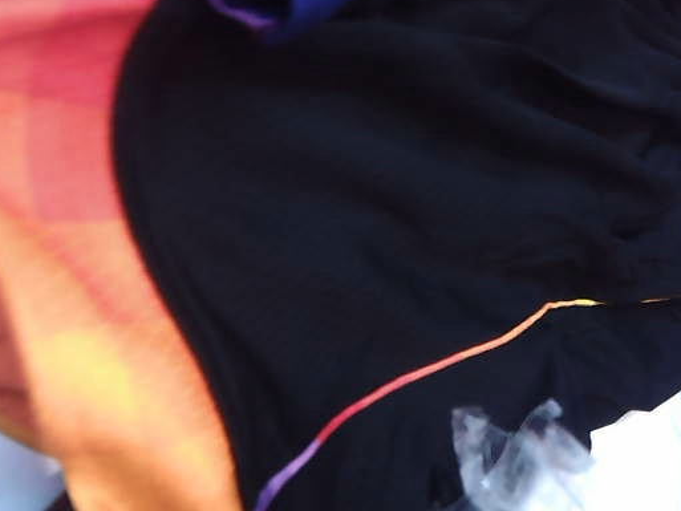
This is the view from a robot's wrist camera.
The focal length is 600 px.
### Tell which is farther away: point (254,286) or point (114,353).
point (254,286)

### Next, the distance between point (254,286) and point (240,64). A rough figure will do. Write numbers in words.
four centimetres

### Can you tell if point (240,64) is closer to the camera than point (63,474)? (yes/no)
no

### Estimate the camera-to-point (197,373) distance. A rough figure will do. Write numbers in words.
ten centimetres

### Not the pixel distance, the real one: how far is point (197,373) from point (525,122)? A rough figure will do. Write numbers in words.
twelve centimetres

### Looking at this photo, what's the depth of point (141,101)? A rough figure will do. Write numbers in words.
ten centimetres

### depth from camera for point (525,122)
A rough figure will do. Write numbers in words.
seventeen centimetres

